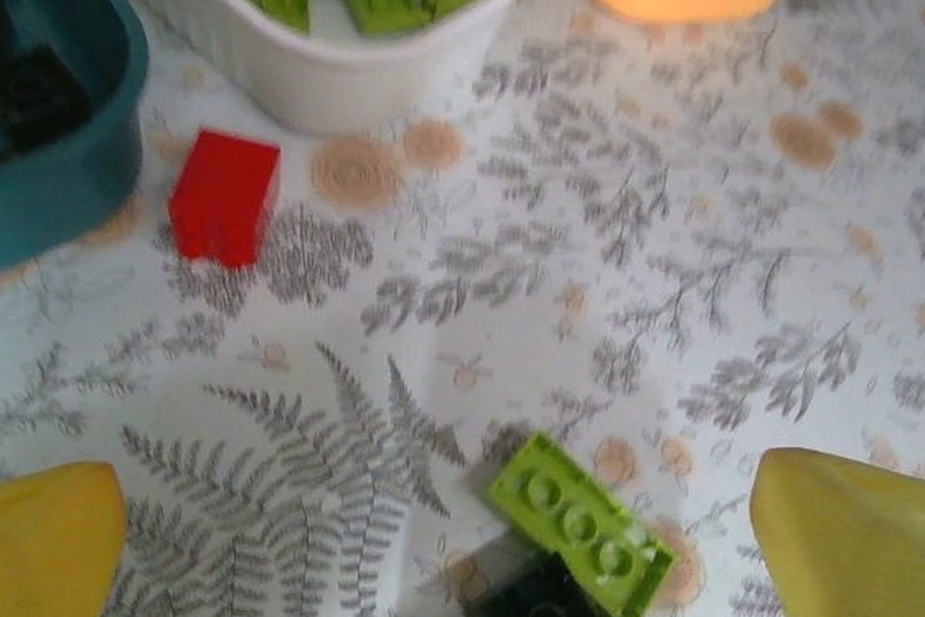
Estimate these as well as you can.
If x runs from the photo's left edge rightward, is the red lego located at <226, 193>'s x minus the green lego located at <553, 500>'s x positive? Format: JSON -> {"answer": "no"}
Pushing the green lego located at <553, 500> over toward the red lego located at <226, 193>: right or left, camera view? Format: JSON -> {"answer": "left"}
